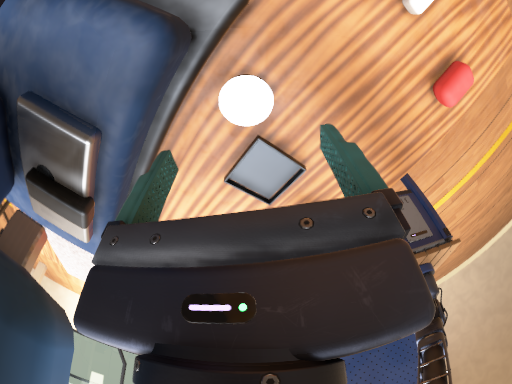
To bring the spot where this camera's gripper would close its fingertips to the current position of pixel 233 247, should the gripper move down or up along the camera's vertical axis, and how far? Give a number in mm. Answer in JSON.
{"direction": "down", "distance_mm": 49}

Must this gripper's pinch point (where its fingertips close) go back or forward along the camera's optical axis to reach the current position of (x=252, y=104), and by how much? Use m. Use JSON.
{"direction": "forward", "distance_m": 0.139}

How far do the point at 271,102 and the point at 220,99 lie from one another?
74 millimetres

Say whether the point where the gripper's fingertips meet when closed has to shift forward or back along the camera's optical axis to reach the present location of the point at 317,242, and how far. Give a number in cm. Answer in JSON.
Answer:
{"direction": "back", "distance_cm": 9.4}

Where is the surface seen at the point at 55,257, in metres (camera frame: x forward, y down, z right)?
(0.670, 0.330, -1.010)

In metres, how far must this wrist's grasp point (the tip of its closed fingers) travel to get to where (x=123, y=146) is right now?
0.142

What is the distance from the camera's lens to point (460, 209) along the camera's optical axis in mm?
1736

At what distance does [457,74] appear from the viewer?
0.194m

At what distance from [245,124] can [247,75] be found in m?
0.077

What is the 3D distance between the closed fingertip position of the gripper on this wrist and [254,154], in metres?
0.206

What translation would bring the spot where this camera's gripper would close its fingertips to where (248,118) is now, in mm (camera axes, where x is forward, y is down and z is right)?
(154, -78, -3)

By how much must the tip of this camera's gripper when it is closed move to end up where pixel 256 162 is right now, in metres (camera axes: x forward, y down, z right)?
(0.214, -0.019, 0.009)

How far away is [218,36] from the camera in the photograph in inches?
8.00

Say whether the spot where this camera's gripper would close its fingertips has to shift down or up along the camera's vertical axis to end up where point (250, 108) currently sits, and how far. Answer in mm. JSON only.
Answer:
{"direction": "up", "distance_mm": 90}

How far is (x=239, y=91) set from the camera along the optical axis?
0.274 meters

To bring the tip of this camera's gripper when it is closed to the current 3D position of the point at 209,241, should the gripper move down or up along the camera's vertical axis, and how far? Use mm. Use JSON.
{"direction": "down", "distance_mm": 48}

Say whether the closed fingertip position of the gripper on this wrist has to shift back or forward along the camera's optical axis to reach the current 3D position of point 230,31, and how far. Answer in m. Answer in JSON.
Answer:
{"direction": "forward", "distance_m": 0.072}

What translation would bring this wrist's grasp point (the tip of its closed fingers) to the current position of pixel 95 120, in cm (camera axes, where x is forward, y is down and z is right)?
(0.8, -3.8, -15.1)

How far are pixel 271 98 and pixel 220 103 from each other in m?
0.075

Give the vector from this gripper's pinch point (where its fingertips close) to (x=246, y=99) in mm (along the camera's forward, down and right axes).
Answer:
(133, -101, -5)
